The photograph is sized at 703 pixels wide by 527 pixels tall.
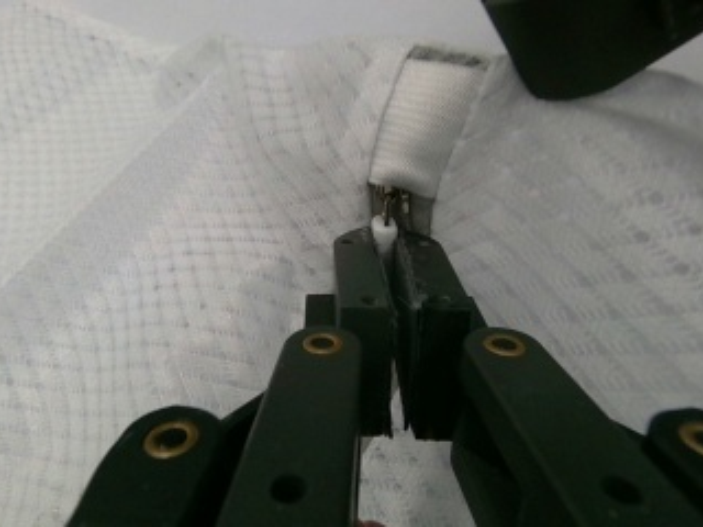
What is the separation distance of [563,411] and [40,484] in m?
0.135

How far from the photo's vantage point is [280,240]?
16.4 centimetres

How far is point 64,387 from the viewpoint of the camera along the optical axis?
140 millimetres

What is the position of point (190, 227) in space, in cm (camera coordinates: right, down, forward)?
(-5.7, -1.3, 16.7)

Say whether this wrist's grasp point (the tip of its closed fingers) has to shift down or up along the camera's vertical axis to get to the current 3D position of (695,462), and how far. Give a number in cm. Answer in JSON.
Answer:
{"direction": "down", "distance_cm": 2.1}

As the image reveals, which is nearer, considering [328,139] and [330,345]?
[330,345]

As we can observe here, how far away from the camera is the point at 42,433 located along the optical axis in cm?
13.4

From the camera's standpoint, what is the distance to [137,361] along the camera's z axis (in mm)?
143

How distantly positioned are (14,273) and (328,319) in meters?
0.135

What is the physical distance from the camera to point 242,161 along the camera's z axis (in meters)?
0.180

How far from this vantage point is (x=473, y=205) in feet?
0.495

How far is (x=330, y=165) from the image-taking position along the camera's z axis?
6.48 inches

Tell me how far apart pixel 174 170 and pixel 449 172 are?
104 mm

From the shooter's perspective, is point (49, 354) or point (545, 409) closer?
point (545, 409)

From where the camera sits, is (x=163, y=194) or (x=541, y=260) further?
(x=163, y=194)

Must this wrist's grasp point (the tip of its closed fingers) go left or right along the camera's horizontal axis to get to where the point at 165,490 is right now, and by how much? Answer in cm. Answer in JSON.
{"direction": "left", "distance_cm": 2.6}

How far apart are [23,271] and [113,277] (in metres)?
0.035

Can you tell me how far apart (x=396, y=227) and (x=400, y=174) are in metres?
0.026

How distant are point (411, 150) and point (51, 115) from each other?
171 mm

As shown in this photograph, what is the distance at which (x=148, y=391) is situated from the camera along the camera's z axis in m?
0.136

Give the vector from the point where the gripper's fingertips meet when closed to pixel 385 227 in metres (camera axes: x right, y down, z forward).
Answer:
(0.002, -0.011, 0.011)

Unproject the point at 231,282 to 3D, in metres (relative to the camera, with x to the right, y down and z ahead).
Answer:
(-0.038, 0.006, 0.152)

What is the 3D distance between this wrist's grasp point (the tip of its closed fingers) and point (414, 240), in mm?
12

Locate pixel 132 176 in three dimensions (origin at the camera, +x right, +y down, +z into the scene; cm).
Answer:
(-8.5, -3.4, 18.1)

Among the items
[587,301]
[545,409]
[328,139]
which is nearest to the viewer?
[545,409]

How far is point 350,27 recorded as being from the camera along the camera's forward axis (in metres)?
0.217

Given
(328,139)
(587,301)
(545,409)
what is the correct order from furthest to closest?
(328,139), (587,301), (545,409)
